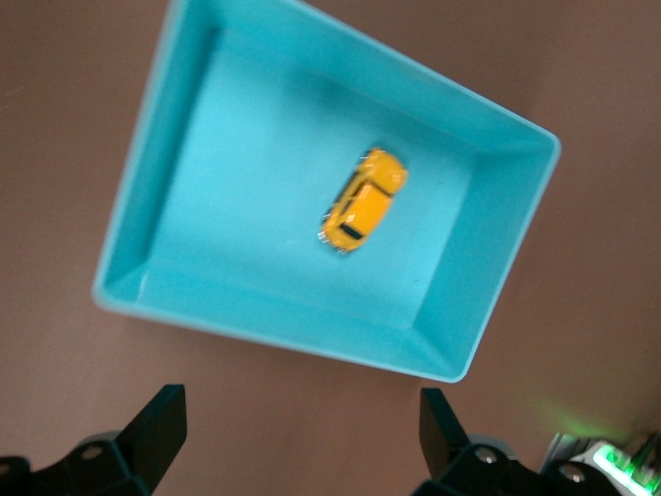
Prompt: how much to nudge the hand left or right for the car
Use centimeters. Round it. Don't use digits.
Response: four centimetres to the right

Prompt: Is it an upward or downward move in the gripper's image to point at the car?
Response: up

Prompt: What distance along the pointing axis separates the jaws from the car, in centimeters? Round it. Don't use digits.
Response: twenty-three centimetres

